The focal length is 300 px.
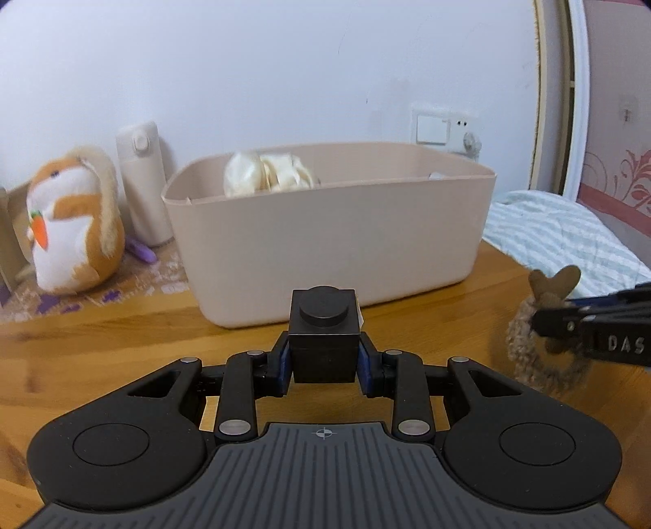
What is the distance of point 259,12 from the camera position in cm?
32.7

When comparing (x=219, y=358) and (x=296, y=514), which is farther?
(x=219, y=358)

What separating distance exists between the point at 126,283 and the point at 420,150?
0.410 m

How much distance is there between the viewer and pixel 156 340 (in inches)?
9.25

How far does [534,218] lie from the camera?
409 mm

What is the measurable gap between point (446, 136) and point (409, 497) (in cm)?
59.3

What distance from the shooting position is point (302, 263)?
21.7 cm

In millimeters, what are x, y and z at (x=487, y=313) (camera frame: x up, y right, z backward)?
(-44, 153, -254)

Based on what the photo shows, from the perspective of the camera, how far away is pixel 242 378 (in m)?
0.083

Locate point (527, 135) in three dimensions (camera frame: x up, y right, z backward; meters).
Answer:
(0.321, 0.497, -0.567)

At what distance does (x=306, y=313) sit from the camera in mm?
128

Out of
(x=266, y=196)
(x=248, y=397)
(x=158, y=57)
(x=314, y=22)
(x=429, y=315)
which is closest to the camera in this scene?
(x=248, y=397)

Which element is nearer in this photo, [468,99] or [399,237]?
[399,237]

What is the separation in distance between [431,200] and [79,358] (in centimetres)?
33.6

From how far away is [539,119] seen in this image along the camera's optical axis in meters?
0.544

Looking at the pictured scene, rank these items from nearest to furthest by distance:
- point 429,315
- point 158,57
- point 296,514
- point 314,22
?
point 296,514 → point 429,315 → point 158,57 → point 314,22

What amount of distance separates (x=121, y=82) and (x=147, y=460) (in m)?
0.495

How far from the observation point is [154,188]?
0.362m

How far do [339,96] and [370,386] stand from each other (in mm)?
457

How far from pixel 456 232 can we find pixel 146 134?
383mm

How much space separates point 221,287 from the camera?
21.4 centimetres

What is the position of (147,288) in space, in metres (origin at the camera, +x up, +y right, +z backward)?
(-0.024, -0.202, -0.305)

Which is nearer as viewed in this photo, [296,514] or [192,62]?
[296,514]
